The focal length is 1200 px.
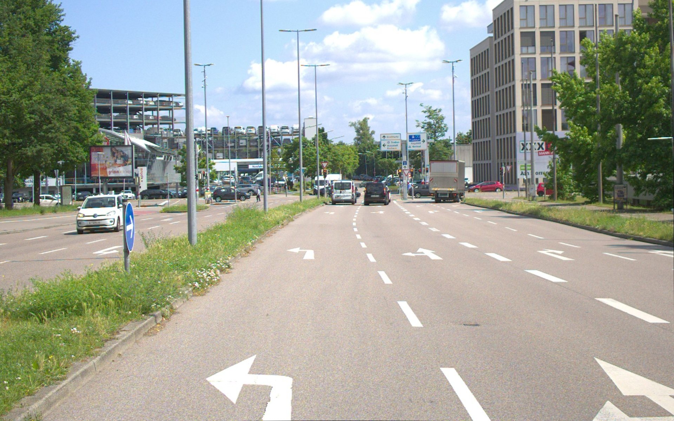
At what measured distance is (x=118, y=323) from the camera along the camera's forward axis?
39.2ft

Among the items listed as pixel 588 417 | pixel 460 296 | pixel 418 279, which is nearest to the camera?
pixel 588 417

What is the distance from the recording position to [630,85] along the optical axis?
6033cm

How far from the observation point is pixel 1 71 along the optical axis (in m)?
77.7

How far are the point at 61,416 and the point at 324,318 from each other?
6698 millimetres

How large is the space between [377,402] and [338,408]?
33 centimetres

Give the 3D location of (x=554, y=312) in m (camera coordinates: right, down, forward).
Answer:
(2.80, 1.35, 15.36)

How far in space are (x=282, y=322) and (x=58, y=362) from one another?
16.4 ft

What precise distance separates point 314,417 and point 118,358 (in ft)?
8.81

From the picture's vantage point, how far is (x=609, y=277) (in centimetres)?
2154

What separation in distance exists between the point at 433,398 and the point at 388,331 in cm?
422

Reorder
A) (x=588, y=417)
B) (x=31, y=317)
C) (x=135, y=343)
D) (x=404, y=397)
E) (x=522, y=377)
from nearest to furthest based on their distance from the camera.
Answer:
(x=588, y=417), (x=404, y=397), (x=522, y=377), (x=135, y=343), (x=31, y=317)

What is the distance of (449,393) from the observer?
9.16 meters

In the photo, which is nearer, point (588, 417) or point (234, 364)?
point (588, 417)

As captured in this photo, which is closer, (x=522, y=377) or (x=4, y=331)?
(x=522, y=377)

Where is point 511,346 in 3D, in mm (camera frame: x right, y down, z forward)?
(1768, 1392, 12038)

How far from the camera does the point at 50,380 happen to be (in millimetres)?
8564

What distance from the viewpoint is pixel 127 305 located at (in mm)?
12666

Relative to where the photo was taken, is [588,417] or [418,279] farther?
[418,279]

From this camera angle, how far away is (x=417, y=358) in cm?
1106

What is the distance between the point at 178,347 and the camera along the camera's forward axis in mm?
11656

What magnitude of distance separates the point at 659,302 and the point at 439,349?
6.25 meters

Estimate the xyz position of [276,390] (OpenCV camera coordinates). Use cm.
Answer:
(-45, 141, 926)
